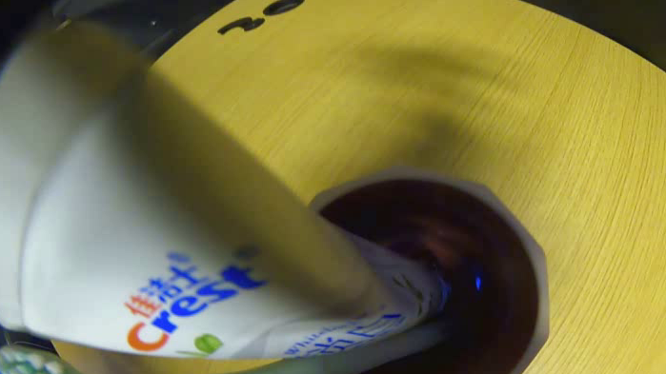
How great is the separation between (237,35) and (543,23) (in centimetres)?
33.9

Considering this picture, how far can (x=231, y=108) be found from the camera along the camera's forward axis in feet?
0.852

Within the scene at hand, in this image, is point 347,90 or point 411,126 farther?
point 347,90

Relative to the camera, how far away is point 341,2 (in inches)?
11.78

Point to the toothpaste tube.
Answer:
(111, 258)

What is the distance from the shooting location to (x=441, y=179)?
7.9cm

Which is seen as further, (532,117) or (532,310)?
(532,117)

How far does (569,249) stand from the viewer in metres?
0.142

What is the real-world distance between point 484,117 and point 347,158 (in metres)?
0.103

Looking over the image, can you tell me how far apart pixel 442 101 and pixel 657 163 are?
0.191 metres

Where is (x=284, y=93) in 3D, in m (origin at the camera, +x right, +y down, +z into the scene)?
(-0.044, -0.090, 0.250)

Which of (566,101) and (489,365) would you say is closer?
(489,365)

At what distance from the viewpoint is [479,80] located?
0.689 feet

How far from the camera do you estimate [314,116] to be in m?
0.230

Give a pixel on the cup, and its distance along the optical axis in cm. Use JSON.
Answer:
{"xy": [525, 247], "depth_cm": 6.4}

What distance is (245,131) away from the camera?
0.796ft

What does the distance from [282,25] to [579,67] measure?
0.308 m

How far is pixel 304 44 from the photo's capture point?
27.5 centimetres

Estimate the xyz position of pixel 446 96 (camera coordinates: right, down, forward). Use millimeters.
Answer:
(80, -80, 210)
